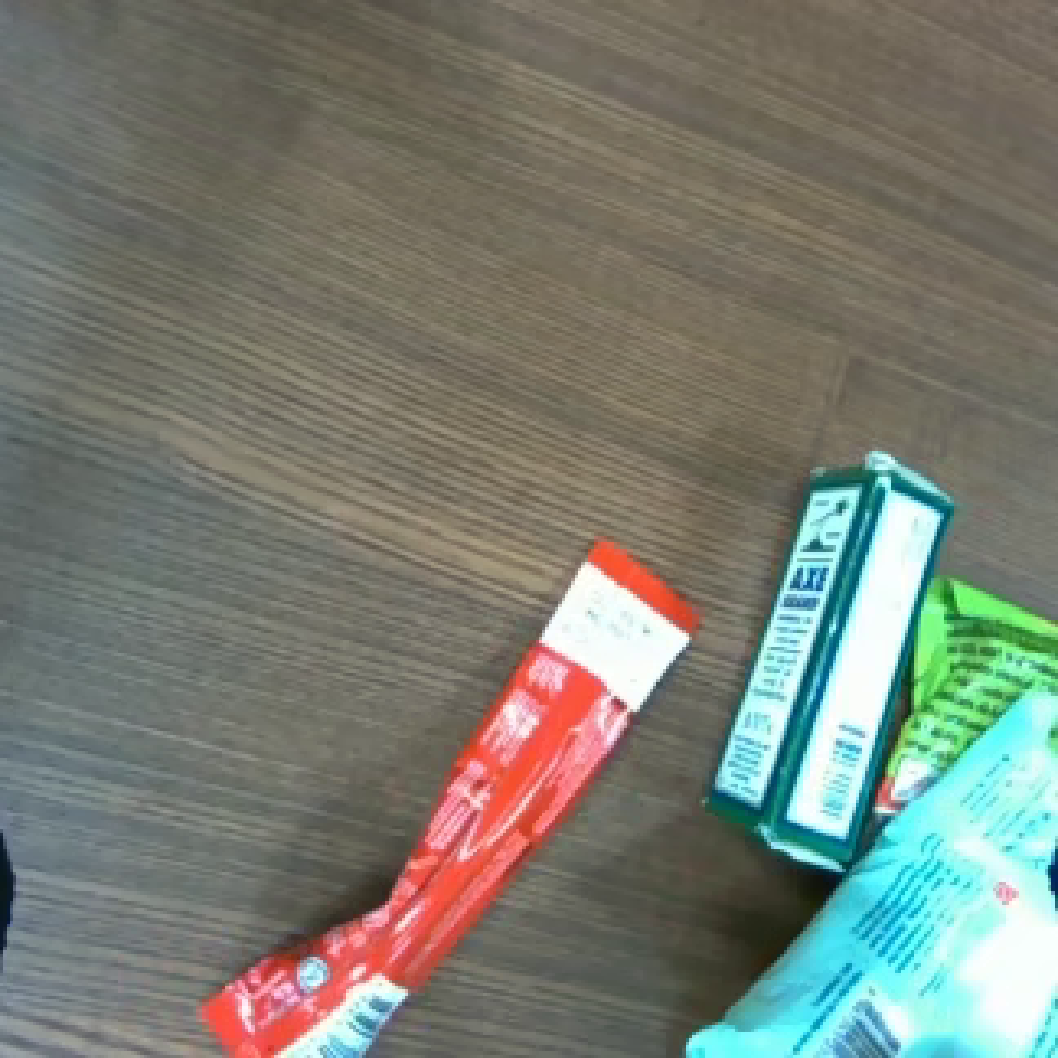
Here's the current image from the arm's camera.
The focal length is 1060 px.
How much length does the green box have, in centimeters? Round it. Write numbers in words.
Ten centimetres.
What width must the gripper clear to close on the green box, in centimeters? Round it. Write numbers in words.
Four centimetres.
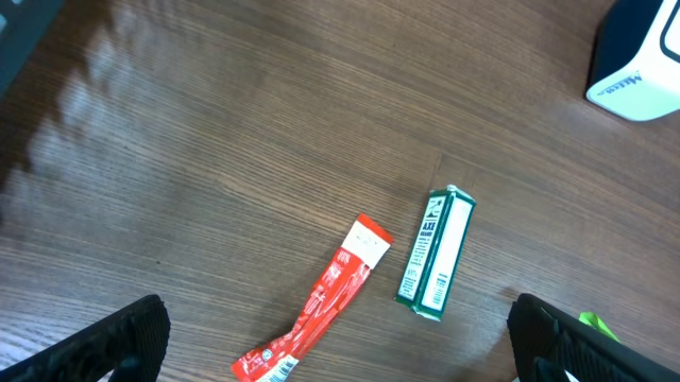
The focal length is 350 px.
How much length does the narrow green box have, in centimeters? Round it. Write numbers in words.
Ten centimetres.
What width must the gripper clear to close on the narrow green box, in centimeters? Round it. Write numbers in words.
Four centimetres.
